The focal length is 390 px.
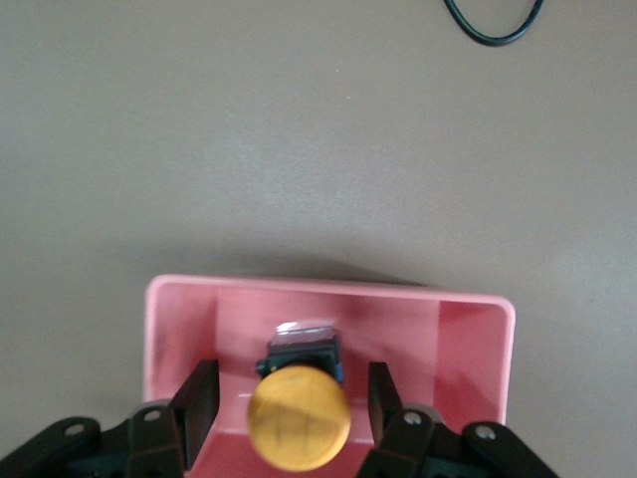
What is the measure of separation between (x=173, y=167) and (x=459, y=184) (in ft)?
0.530

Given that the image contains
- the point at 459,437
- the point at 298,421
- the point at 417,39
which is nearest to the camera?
the point at 459,437

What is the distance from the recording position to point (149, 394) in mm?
151

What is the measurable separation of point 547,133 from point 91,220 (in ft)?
0.864

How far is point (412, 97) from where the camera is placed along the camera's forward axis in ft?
0.702

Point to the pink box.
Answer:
(328,286)

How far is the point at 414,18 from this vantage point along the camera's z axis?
0.696ft

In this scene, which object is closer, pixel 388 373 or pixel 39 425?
pixel 388 373

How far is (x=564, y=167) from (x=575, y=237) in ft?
0.130

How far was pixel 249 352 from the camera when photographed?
0.719 feet

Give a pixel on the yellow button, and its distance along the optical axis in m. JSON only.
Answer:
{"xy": [298, 416], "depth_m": 0.139}

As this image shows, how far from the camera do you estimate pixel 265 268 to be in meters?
0.219

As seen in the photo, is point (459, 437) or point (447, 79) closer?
point (459, 437)

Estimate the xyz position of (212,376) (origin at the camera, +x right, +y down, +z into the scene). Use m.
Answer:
(-0.042, 0.053, 0.149)

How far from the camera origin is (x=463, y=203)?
216 mm

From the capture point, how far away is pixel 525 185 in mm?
215

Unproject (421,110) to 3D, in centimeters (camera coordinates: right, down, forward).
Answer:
(5.6, -7.3, 21.4)

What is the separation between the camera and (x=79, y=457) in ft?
0.322

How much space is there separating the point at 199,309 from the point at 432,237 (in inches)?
5.16
